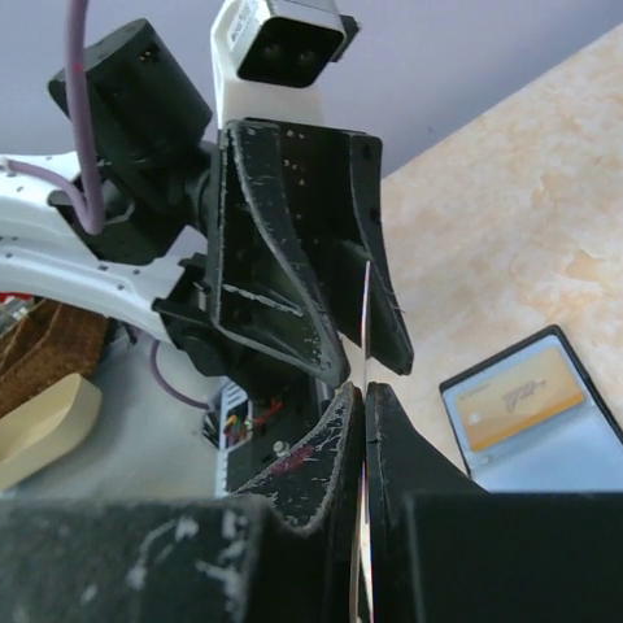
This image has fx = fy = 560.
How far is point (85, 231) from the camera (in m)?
0.38
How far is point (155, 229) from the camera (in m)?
0.36
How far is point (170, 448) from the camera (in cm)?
59.3
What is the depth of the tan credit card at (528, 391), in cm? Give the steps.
Actual span: about 8.5 cm
Edges: (462, 425), (570, 371)
Span in the image = sqrt((570 - 462)^2 + (425 - 371)^2) = 121 px
Distance from the camera = focal length * actual span / span in the image = 560 * 8.5 / 121 = 39.3 cm
